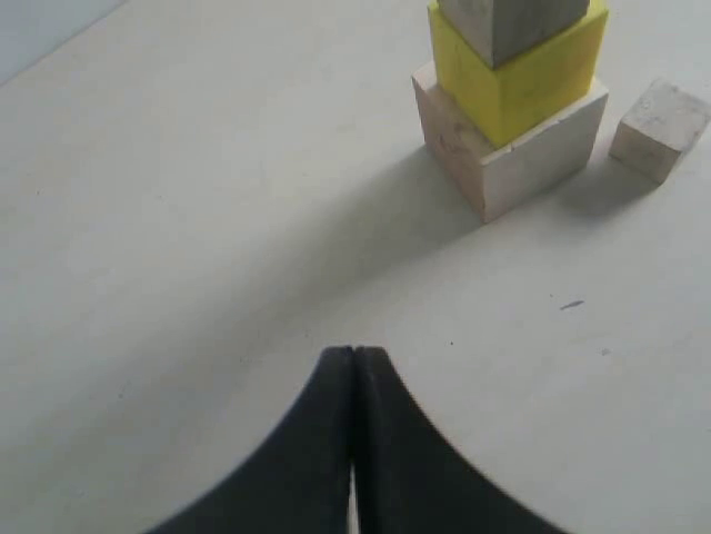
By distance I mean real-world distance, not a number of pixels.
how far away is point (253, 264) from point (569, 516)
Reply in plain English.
The segment joining point (569, 516) and point (253, 264) has a length of 25.4 cm.
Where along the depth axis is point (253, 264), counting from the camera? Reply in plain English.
The distance between the lens and point (253, 264) is 40.4 cm.
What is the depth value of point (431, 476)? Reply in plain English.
Judging by eye, point (431, 476) is 7.1 cm from the camera.
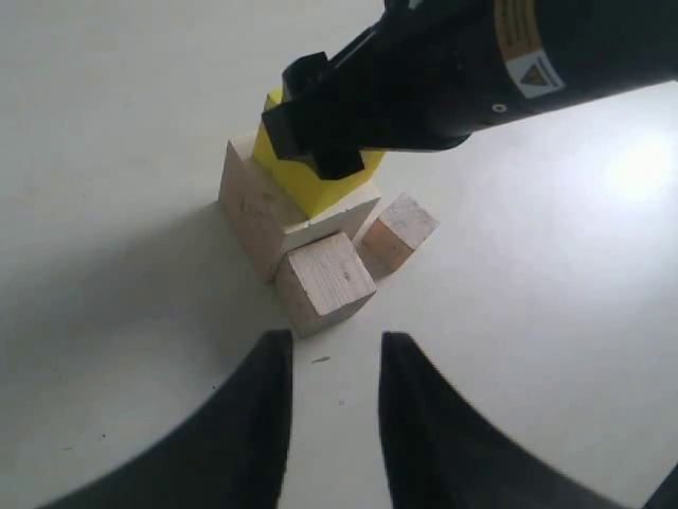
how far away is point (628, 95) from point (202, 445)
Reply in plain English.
The segment joining point (202, 445) and point (628, 95) has a length of 72.2 cm.
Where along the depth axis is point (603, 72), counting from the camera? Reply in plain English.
The distance between the lens and point (603, 72) is 14.6 cm.
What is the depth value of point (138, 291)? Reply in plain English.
Judging by eye, point (138, 291) is 36.8 cm from the camera.
